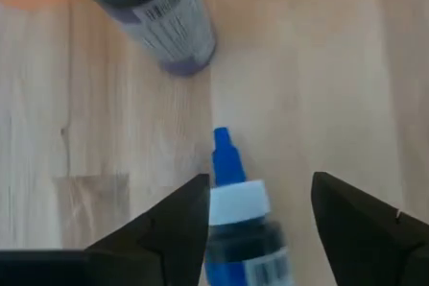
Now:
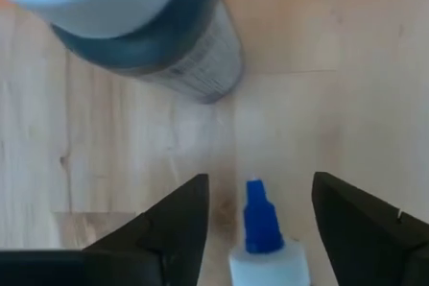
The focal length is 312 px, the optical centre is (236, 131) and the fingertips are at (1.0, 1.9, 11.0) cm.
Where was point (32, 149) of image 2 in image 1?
[36, 124]
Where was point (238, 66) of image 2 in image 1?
[210, 38]
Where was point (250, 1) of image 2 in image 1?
out of view
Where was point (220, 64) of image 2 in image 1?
[192, 22]
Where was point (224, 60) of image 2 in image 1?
[195, 20]
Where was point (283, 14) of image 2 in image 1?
[247, 6]
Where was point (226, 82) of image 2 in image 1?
[200, 47]
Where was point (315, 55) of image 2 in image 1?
[274, 42]
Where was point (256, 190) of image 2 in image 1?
[222, 135]
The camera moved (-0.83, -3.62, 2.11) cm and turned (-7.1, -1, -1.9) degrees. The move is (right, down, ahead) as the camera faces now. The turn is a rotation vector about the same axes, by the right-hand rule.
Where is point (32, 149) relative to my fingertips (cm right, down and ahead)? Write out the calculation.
Same point in image 1: (36, 124)
Lens distortion: small
Corrected for the turn = (36, 124) rotated by (7.1, 1, 1.9) degrees = (42, 79)
Shift in y = 79 - 149 = -70 px
Pixels from centre = 79 - 131 = -52 px
Depth = (focal length · move down - pixels from centre · move ahead) / shift = (312 · (-3.62) - (-52) · 2.11) / (-70) = (-1129.44 - (-109.72)) / (-70) = -1019.72 / (-70) = 14.6 cm
Right of the camera ≈ -9.7 cm
Down from the camera ≈ 0.8 cm
Offset = (right, down, depth) - fingertips = (-9.7, 0.8, 14.6) - (1.0, 1.9, 11.0) = (-10.7, -1.1, 3.6) cm
Between the fingers? no
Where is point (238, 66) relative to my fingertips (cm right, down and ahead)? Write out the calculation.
Same point in image 1: (210, 38)
Lens distortion: small
Corrected for the turn = (210, 38) rotated by (7.1, 1, 1.9) degrees = (218, -7)
Shift in y = -7 - 66 = -73 px
Pixels from centre = -7 - 131 = -138 px
Depth = (focal length · move down - pixels from centre · move ahead) / shift = (312 · (-3.62) - (-138) · 2.11) / (-73) = (-1129.44 - (-291.18)) / (-73) = -838.26 / (-73) = 11.5 cm
Right of the camera = (x - centre x) · depth / focal length = (238 - 236) · 11.5 / 312 = 0.1 cm
Down from the camera = (y - centre y) · depth / focal length = (66 - 131) · 11.5 / 312 = -2.4 cm
Offset = (right, down, depth) - fingertips = (0.1, -2.4, 11.5) - (1.0, 1.9, 11.0) = (-0.9, -4.3, 0.5) cm
Between the fingers? no
